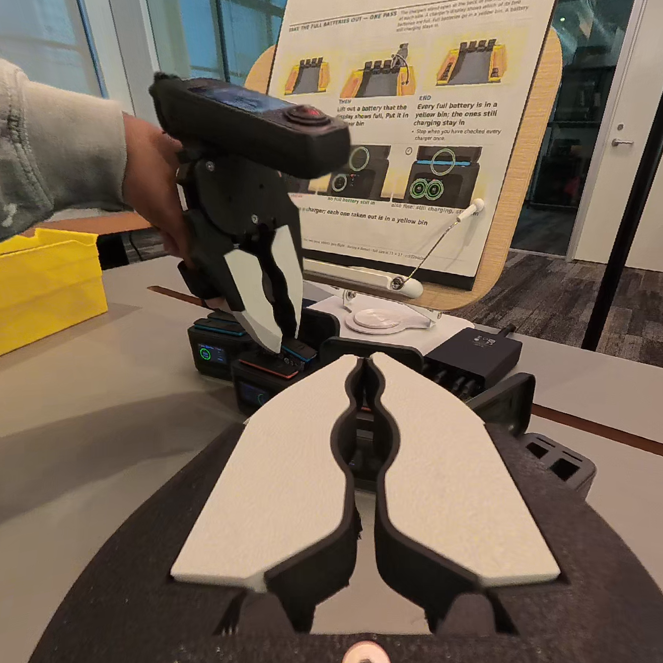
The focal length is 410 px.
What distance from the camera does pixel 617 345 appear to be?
1.961m

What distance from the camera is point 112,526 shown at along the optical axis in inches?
10.19

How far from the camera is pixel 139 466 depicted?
30.9 cm

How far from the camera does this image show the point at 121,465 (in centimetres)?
31.2

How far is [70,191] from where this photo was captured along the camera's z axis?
28.8cm

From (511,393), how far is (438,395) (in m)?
0.163

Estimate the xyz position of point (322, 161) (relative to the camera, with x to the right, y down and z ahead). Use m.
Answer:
(-0.002, -0.088, 0.234)

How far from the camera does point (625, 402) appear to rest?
361 millimetres

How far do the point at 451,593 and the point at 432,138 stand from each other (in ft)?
1.261

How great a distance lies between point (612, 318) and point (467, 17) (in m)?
2.467

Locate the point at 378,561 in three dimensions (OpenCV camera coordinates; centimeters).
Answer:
(0.9, 4.5, 7.2)

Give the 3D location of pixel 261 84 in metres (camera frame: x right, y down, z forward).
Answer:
(-0.073, -0.267, 0.501)

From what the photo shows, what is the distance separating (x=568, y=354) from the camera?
45.9cm

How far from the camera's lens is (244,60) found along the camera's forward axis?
4964mm

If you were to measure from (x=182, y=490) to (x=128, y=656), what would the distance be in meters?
0.029

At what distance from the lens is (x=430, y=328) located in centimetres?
52.1
